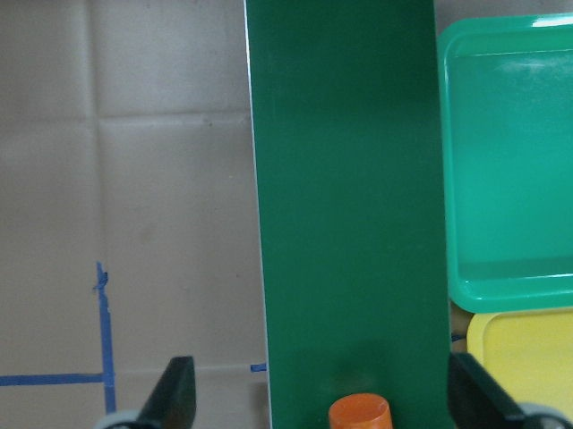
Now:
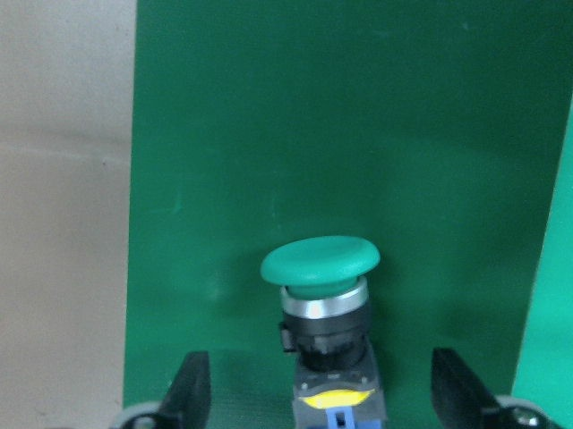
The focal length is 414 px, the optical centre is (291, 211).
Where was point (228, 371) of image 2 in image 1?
[309, 187]
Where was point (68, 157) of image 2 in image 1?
[189, 125]
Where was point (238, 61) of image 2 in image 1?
[293, 41]
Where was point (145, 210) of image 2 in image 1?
[260, 114]
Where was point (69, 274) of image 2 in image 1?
[195, 194]
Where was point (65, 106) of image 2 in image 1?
[185, 97]
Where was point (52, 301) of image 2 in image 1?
[186, 213]
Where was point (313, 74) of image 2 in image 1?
[326, 42]
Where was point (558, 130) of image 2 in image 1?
[434, 49]
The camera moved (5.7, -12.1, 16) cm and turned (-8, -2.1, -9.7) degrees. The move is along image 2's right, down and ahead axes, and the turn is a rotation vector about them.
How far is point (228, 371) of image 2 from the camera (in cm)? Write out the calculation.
Match in image 1: (309, 187)
Lens distortion: small
Corrected for the turn = (309, 187) rotated by (8, 2.1, 9.7) degrees = (333, 133)
Parallax in y = 133 - 371 = -238 px
Pixels from centre = 133 - 211 = -78 px
Depth = (focal length × move down - pixels from centre × move ahead) / parallax = (414 × (-12.1) - (-78) × 16) / (-238) = (-5009.4 - (-1248)) / (-238) = -3761.4 / (-238) = 15.8 cm
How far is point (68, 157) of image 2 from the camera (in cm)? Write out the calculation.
Match in image 1: (189, 125)
Lens distortion: small
Corrected for the turn = (189, 125) rotated by (8, 2.1, 9.7) degrees = (222, 48)
Parallax in x = 222 - 68 = 154 px
Pixels from centre = 222 - 291 = -69 px
Depth = (focal length × move right - pixels from centre × move ahead) / parallax = (414 × 5.7 - (-69) × 16) / 154 = (2359.8 - (-1104)) / 154 = 3463.8 / 154 = 22.5 cm
